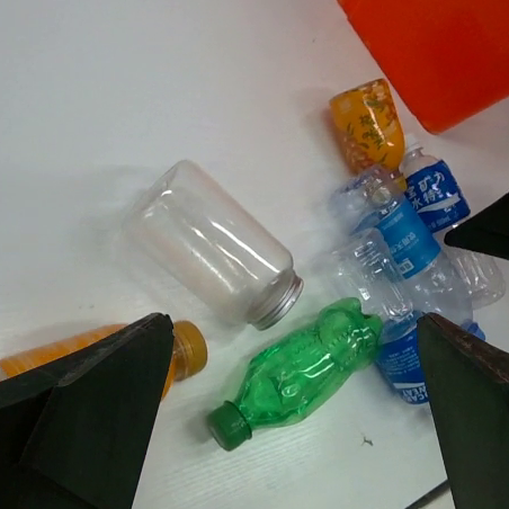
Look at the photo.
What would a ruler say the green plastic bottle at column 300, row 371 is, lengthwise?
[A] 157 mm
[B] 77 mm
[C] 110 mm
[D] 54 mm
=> [A] 157 mm
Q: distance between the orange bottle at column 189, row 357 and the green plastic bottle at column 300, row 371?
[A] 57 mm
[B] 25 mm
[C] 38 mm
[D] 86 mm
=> [D] 86 mm
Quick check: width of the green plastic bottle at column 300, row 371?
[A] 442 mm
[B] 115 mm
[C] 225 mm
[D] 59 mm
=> [D] 59 mm
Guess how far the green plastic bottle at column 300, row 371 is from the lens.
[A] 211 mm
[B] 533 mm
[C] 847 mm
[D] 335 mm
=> [D] 335 mm
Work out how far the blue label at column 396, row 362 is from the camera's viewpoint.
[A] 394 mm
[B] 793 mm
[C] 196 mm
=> [A] 394 mm
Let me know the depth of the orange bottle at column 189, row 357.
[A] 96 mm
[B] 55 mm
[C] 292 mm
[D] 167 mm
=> [C] 292 mm
